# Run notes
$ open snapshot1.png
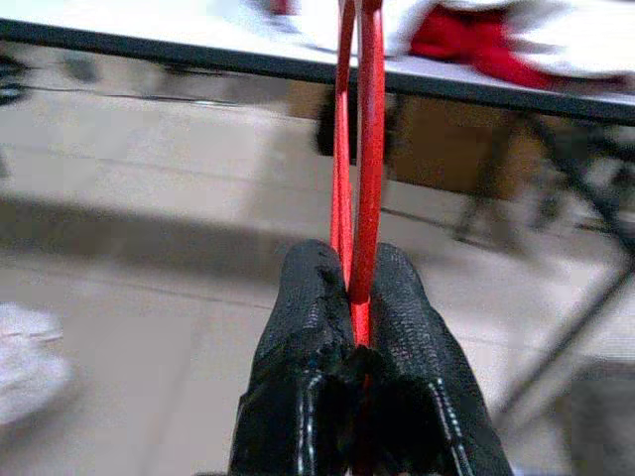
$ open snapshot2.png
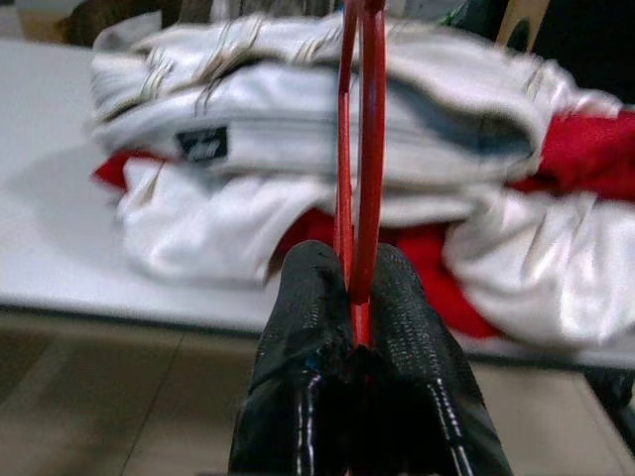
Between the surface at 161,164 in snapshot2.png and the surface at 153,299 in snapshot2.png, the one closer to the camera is the surface at 153,299 in snapshot2.png.
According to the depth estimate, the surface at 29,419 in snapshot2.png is 34.4 inches from the camera.
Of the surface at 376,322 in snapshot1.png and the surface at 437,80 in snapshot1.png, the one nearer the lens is the surface at 376,322 in snapshot1.png.
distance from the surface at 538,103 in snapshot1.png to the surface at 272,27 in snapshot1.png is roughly 12.8 inches
